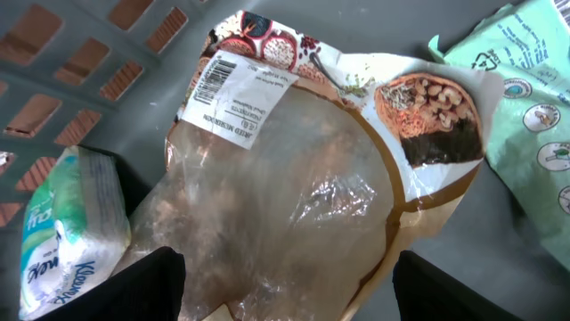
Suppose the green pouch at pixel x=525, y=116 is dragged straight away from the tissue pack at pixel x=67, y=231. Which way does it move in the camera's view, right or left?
Right

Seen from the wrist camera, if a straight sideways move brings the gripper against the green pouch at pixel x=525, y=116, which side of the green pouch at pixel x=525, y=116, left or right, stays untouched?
Right

